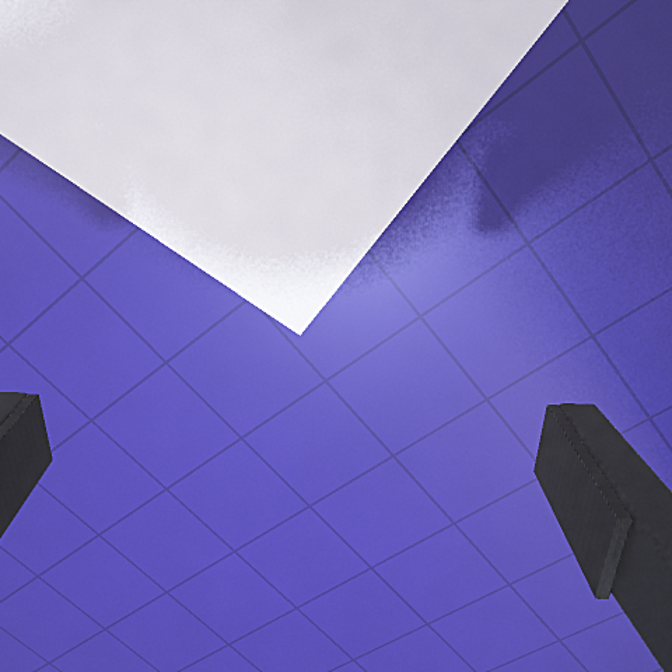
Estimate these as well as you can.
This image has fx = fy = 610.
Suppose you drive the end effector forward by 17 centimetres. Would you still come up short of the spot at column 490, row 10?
no
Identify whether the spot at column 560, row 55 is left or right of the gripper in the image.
right
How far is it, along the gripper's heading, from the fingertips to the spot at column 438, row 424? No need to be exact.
9 centimetres
